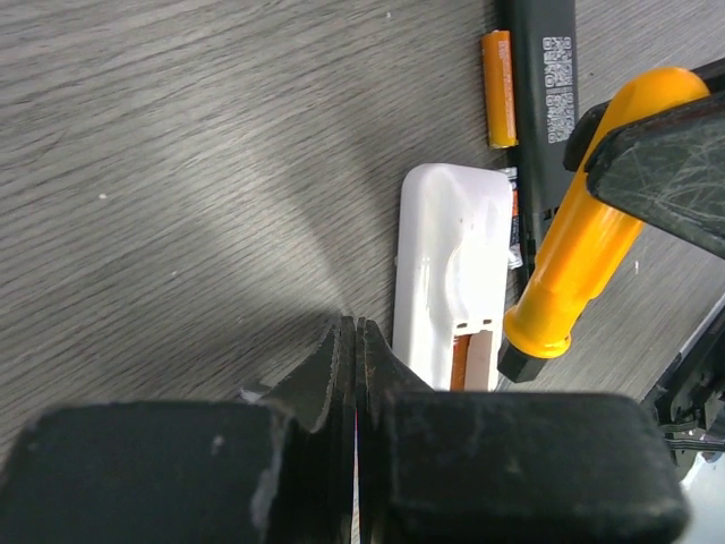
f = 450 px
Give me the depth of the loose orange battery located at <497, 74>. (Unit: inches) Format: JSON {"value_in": 6.7}
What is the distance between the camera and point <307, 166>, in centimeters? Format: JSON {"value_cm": 13.9}
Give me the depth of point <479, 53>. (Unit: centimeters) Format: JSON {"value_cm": 17.4}
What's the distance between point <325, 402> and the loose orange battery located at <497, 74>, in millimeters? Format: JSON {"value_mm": 147}
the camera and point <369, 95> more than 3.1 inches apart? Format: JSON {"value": true}
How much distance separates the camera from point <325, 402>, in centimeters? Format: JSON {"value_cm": 7.9}
